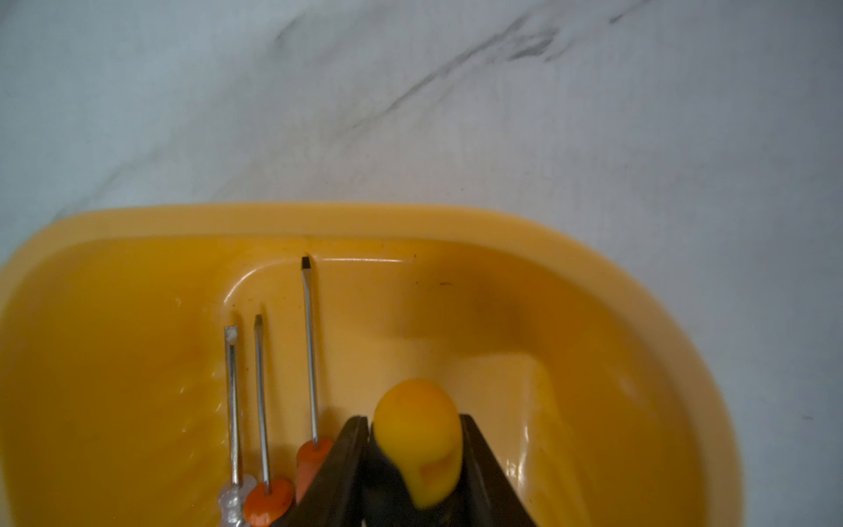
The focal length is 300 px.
the orange screwdriver @ <268, 503> depth estimate:
0.124 m
the yellow cap @ <417, 429> range from camera:
0.070 m
required jaw opening for the yellow cap @ <417, 429>:
0.019 m
3D dist the orange screwdriver @ <268, 503> to the yellow cap @ <417, 429>:
0.100 m
